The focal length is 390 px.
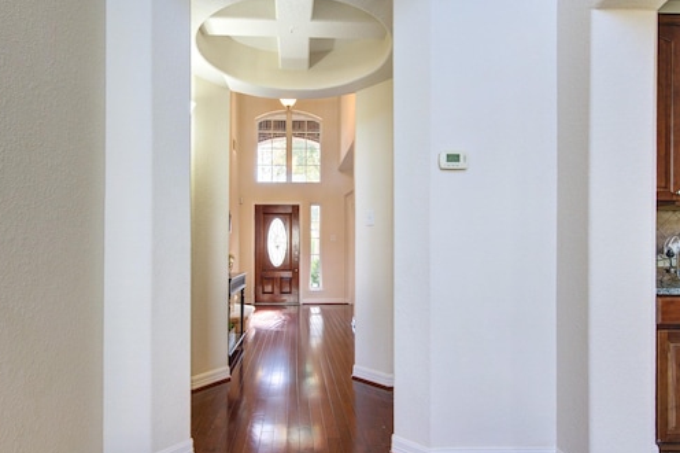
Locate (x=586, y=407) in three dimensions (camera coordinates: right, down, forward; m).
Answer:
(1.06, 0.79, 1.76)

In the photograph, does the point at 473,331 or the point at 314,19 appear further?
the point at 314,19

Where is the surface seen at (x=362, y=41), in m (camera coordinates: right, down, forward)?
(0.16, -1.42, 3.15)

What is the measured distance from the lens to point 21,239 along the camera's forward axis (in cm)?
120

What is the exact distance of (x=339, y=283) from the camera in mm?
8056

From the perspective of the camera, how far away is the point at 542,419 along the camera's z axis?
6.36 feet

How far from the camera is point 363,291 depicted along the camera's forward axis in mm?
3271

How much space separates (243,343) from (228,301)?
4.35 feet

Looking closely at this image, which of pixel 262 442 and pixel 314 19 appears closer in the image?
pixel 262 442

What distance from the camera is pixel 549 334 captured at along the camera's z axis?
197 centimetres

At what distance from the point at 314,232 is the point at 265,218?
106 centimetres

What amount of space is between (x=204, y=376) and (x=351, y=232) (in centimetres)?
533

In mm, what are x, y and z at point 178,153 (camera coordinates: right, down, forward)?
(-800, -359, 1907)

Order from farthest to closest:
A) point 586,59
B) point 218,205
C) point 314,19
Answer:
point 218,205 → point 314,19 → point 586,59

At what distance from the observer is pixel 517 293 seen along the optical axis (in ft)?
6.45

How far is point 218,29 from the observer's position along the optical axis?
2.64 m

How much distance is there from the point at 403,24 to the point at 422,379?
5.78 feet

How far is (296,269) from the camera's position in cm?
800

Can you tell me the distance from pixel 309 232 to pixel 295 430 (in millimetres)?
5993

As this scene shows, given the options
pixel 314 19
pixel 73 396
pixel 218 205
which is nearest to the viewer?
pixel 73 396

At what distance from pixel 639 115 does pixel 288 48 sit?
7.09ft

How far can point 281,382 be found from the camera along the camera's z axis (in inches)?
119

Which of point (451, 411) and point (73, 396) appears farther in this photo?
point (451, 411)
